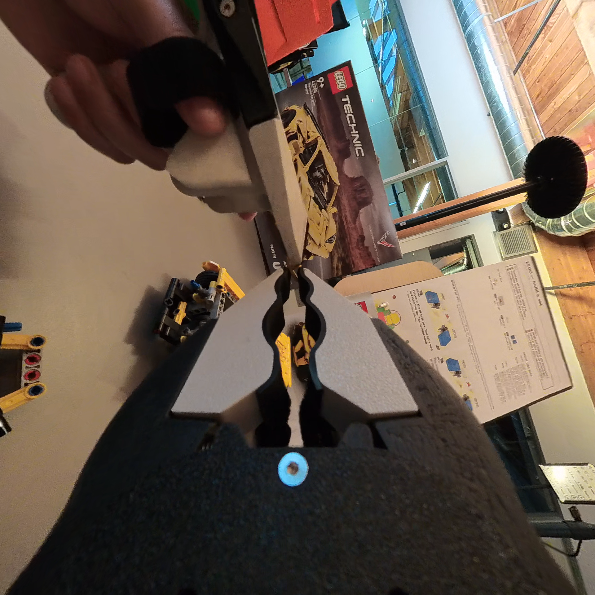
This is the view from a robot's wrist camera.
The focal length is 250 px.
which one closer to camera, the spot at (x=325, y=363) or the spot at (x=497, y=86)?
=> The spot at (x=325, y=363).
Who's farther from the camera here, the spot at (x=213, y=326) or the spot at (x=379, y=185)?
=> The spot at (x=379, y=185).
Tell me how far into the scene the spot at (x=499, y=33) sits, measured from the camera. [m]
=> Approx. 3.187 m.
I want the one farther from the camera, the spot at (x=523, y=98) or the spot at (x=247, y=306).
=> The spot at (x=523, y=98).
